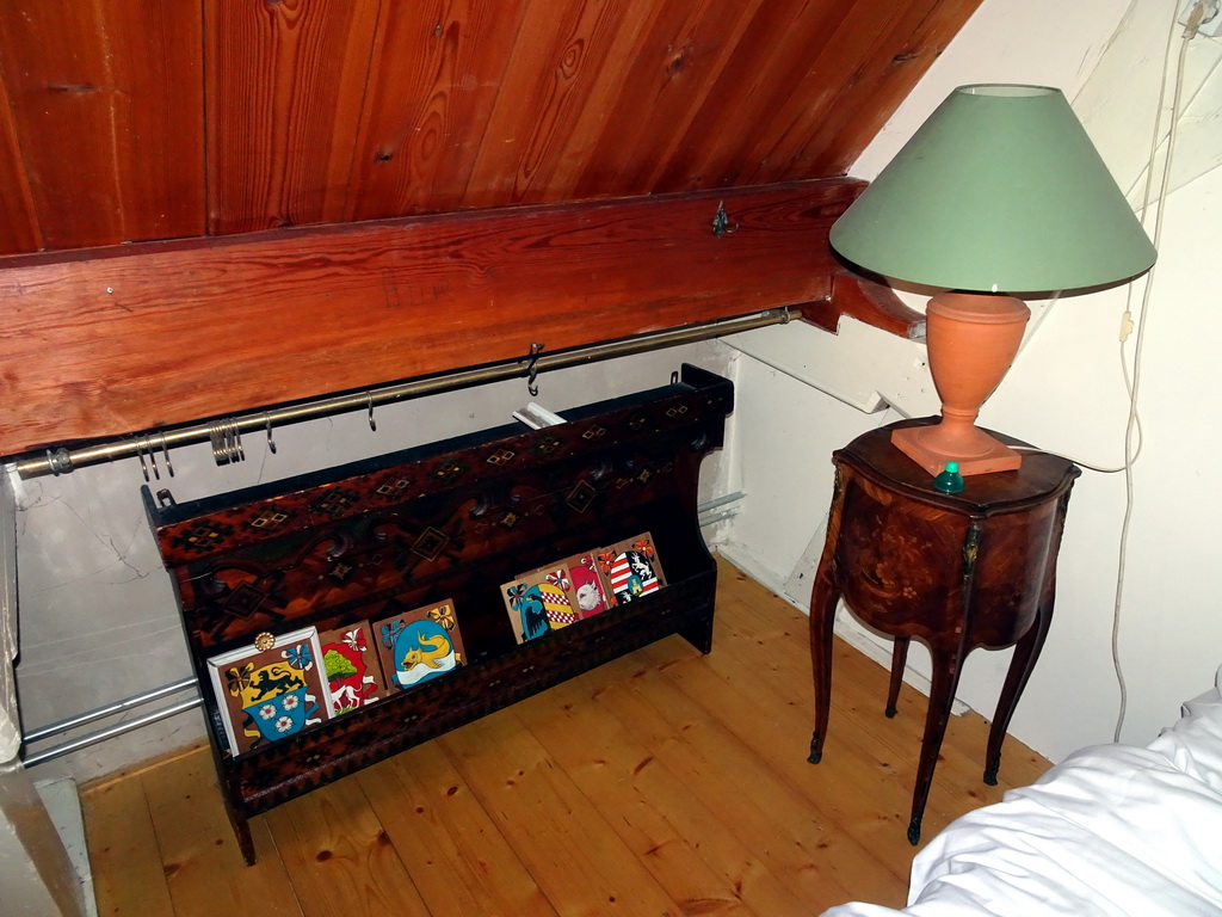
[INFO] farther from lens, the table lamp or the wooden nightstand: wooden nightstand
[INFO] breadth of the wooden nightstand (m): 0.4
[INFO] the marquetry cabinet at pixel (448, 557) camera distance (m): 2.0
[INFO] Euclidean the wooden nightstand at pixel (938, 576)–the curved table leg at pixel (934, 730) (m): 0.3
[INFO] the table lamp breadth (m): 0.4
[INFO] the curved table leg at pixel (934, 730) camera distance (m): 1.8
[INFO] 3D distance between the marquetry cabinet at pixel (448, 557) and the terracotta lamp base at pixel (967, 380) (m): 0.9
